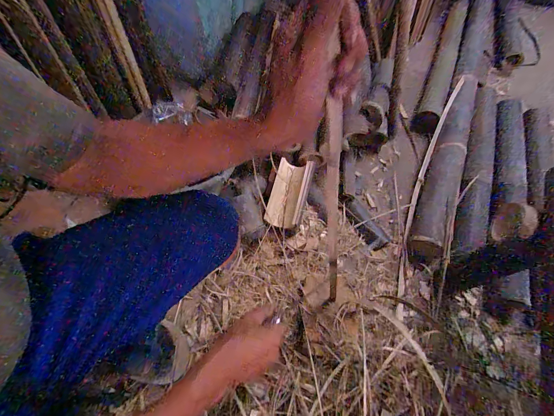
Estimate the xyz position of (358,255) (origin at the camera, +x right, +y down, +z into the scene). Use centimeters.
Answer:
(20.1, 11.6, 68.7)

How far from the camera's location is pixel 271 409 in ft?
1.653

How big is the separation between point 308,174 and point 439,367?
49.0 cm

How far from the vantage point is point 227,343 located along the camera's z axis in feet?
1.881

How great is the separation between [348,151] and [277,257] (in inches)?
13.39

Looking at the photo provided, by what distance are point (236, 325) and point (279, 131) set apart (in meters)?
0.467

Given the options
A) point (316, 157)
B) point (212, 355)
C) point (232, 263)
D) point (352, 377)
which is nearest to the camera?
point (352, 377)

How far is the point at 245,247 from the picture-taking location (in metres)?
0.659

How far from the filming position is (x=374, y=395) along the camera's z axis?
1.566 feet

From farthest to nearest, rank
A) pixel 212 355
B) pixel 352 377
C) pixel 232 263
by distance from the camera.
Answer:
pixel 232 263
pixel 212 355
pixel 352 377

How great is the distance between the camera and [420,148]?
815 millimetres

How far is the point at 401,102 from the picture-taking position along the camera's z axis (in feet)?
2.482

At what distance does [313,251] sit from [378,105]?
0.407 metres

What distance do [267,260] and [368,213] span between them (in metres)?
0.298

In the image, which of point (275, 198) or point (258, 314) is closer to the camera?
point (258, 314)

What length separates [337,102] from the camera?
2.027 ft

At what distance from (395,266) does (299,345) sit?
30.0cm

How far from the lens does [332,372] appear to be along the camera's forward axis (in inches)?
20.22

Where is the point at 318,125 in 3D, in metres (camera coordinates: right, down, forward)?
(0.098, -0.197, 0.668)

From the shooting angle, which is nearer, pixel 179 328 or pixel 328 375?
pixel 328 375

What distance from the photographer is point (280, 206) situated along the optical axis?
27.83 inches

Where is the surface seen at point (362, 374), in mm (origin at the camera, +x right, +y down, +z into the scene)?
(152, 295, 496)
